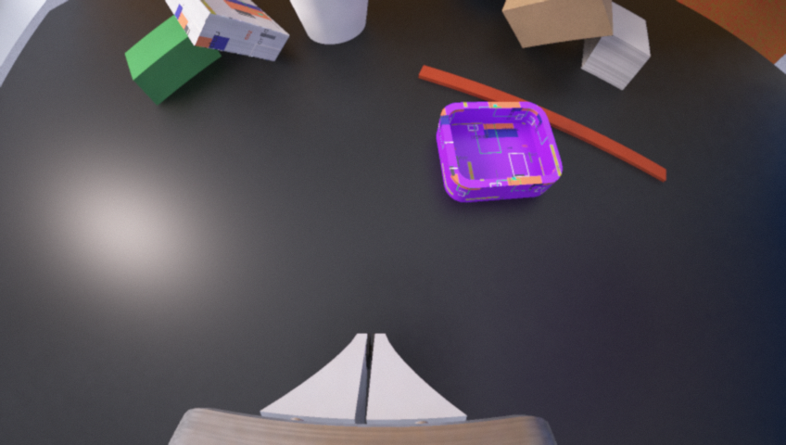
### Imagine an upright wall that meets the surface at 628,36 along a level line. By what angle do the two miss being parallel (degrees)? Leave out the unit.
90

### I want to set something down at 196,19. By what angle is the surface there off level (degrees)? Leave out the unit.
39

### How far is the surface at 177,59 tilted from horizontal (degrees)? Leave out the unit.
90

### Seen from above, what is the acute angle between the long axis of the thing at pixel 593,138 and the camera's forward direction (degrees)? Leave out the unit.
67

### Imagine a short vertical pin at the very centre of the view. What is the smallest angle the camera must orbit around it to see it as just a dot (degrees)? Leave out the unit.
16

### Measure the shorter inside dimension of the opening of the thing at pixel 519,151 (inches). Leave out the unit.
2.0

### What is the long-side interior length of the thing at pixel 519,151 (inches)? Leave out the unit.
2.6

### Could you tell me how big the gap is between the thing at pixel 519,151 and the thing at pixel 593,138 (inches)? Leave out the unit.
0.3

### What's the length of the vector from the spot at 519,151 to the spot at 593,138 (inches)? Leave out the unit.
2.8

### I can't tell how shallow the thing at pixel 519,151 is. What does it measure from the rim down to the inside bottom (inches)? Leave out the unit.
0.8

